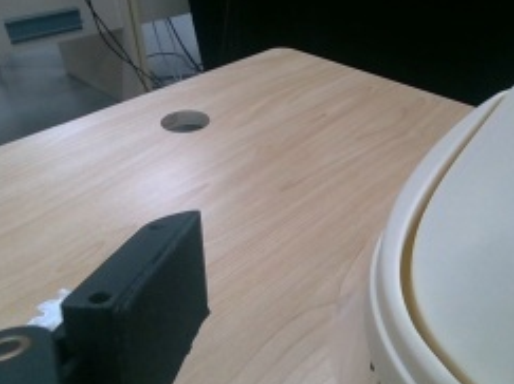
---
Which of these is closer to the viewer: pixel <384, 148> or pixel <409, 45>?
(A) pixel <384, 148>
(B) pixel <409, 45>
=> (A) pixel <384, 148>
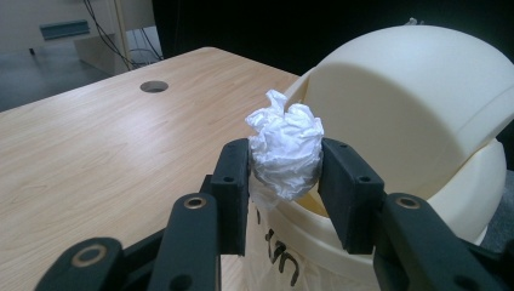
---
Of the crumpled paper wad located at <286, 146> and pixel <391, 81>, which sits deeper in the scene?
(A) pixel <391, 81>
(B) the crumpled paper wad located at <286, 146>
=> (A) pixel <391, 81>
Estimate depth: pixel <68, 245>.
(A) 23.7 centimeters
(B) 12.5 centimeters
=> (A) 23.7 centimeters
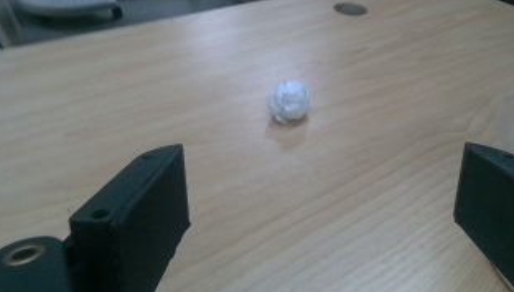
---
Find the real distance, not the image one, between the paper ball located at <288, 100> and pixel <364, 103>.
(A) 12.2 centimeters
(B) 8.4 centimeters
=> (B) 8.4 centimeters
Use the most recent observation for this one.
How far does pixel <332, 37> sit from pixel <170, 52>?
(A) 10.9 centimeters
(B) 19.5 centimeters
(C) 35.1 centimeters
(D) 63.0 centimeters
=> (B) 19.5 centimeters
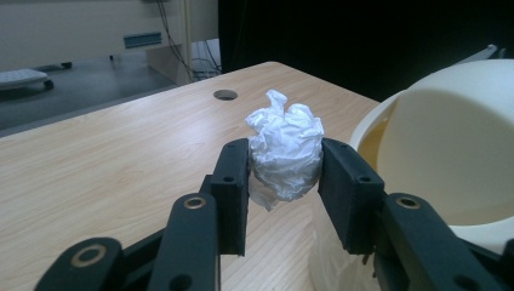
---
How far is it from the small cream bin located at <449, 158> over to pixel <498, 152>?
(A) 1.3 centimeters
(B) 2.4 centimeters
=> (B) 2.4 centimeters
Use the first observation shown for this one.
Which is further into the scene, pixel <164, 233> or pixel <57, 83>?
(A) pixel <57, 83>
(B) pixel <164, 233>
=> (A) pixel <57, 83>
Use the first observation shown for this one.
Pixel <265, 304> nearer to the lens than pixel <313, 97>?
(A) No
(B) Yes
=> (B) Yes
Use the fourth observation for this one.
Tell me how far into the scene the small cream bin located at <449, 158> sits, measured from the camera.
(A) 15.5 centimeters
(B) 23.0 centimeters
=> (A) 15.5 centimeters
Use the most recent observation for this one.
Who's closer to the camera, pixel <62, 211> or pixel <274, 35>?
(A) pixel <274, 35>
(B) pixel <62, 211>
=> (B) pixel <62, 211>
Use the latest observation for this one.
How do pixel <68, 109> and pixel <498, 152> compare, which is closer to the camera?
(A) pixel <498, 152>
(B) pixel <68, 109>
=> (A) pixel <498, 152>
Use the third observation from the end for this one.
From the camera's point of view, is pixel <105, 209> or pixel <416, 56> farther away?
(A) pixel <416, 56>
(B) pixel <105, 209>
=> (B) pixel <105, 209>
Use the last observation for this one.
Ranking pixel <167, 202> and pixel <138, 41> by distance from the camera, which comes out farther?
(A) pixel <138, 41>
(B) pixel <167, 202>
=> (A) pixel <138, 41>
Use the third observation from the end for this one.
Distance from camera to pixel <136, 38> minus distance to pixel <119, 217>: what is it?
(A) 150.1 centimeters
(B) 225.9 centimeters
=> (A) 150.1 centimeters
